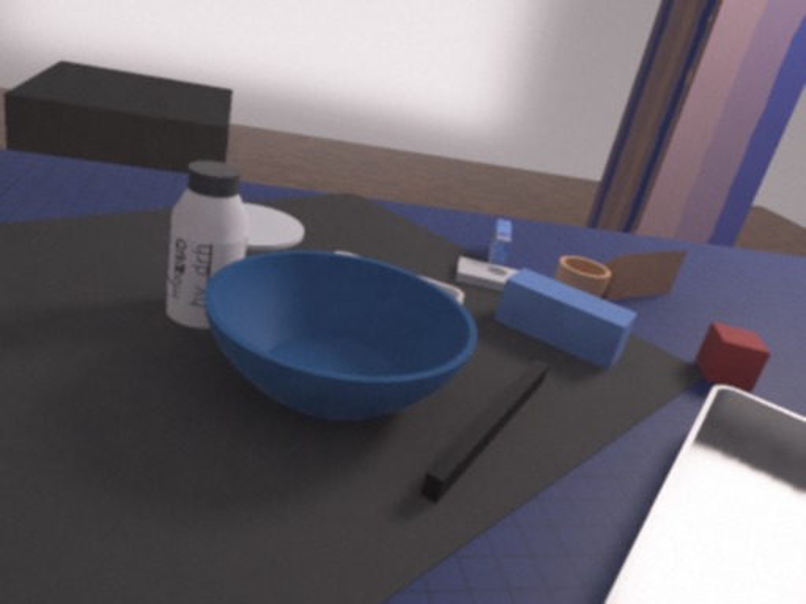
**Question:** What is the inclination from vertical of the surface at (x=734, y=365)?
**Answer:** 0°

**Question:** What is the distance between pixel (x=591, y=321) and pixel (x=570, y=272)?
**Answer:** 10.0cm

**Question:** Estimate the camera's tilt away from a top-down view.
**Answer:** 65°

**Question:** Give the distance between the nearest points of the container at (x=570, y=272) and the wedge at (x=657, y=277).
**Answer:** 0.9cm

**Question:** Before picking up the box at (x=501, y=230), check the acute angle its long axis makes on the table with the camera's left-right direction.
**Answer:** 82°

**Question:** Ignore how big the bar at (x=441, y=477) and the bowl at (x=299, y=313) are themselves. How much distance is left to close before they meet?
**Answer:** 2.6cm

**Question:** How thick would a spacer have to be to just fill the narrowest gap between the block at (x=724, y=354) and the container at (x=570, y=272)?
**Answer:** 9.1cm

